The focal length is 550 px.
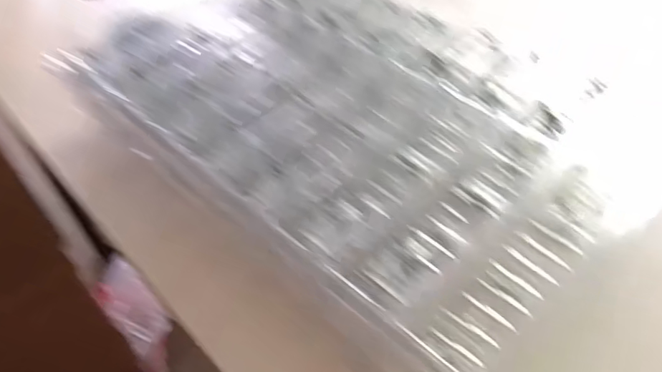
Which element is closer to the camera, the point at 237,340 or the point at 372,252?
the point at 372,252

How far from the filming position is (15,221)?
1.119 metres

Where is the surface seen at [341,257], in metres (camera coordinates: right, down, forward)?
(0.007, 0.043, 0.328)

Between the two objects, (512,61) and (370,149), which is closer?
(370,149)

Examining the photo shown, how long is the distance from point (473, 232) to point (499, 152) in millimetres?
80

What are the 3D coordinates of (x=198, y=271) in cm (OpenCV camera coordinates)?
(-9.8, 6.4, 41.2)

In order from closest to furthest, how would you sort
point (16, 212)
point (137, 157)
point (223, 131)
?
point (223, 131), point (137, 157), point (16, 212)

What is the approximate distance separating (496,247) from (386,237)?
67 mm

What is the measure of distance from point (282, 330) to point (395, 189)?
133 mm

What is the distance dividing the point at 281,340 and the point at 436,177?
0.162 m

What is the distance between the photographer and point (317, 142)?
398 mm

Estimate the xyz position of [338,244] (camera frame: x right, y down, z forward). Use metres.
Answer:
(0.005, 0.035, 0.333)

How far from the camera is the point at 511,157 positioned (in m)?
0.384

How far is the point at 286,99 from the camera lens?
0.428m

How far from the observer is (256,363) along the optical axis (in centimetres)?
39.3

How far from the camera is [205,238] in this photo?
0.410 meters

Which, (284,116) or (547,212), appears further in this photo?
(284,116)

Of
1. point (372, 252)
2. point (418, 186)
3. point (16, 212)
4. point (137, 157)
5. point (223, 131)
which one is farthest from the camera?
point (16, 212)

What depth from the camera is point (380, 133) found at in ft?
1.329

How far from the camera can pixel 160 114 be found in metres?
0.414

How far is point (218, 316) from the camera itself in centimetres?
39.4

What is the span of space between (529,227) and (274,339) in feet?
0.642

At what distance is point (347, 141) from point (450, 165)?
0.076 m
